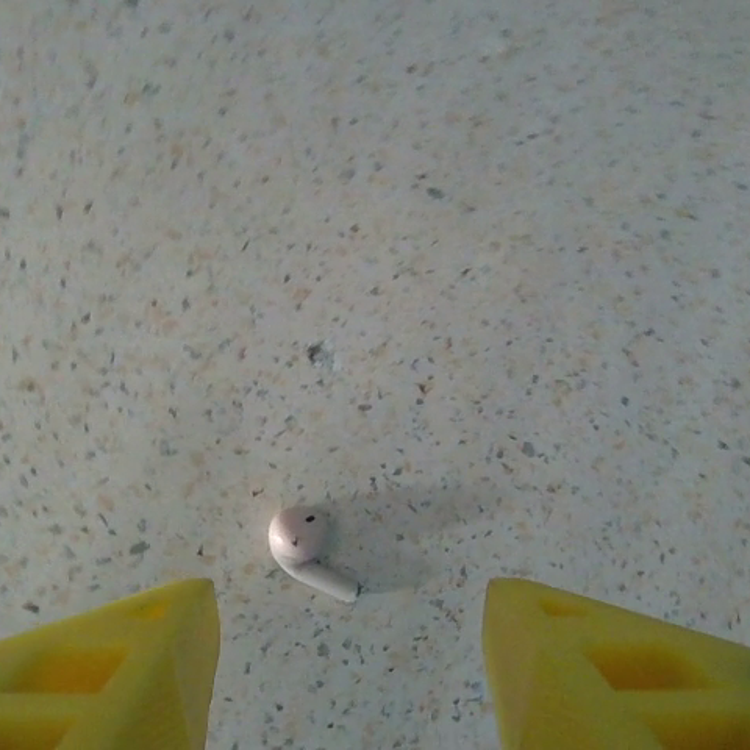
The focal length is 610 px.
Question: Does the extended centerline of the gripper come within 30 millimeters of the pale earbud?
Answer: no

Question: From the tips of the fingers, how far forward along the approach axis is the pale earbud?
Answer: 66 millimeters

